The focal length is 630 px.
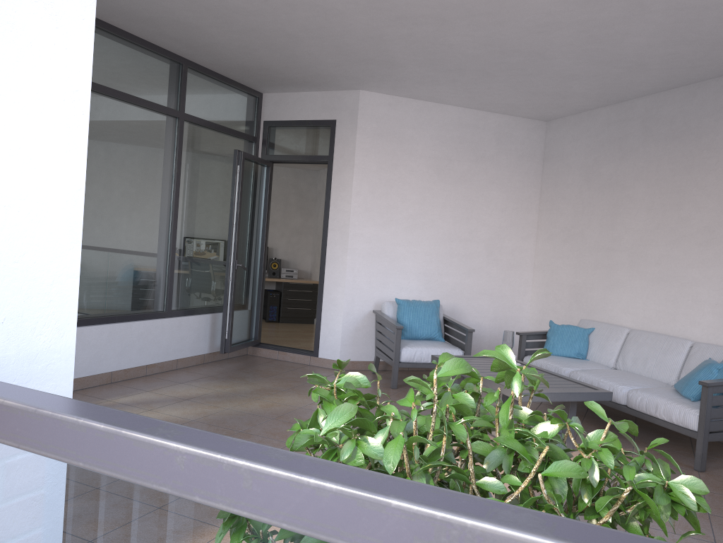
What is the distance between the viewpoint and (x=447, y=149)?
22.3 ft

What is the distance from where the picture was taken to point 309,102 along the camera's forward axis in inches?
262

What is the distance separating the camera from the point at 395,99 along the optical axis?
6560 millimetres

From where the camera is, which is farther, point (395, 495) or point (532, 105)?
point (532, 105)

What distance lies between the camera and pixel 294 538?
554 mm

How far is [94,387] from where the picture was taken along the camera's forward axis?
5054 mm

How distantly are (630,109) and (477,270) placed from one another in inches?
88.4

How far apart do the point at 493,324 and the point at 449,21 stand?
3.75 meters

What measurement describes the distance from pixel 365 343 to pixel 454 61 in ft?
9.72

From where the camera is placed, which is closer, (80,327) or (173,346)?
(80,327)

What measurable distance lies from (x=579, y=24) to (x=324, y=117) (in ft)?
9.92

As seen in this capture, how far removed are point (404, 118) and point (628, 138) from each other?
2.22m

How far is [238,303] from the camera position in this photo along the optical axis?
255 inches

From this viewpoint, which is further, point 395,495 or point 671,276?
point 671,276

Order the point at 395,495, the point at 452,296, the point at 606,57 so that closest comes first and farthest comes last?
the point at 395,495
the point at 606,57
the point at 452,296

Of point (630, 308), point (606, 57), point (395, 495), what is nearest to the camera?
point (395, 495)

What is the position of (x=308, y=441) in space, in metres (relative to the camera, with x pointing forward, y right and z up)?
(0.81, -0.07, -0.22)

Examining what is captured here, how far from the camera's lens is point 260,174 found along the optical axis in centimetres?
671

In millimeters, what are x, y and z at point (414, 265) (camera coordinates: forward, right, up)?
(6753, 567, 65)

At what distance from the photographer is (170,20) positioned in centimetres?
475

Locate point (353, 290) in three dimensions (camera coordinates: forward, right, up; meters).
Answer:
(6.53, -0.08, -0.20)

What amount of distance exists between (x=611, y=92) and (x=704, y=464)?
3371 millimetres

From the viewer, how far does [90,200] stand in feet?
16.3
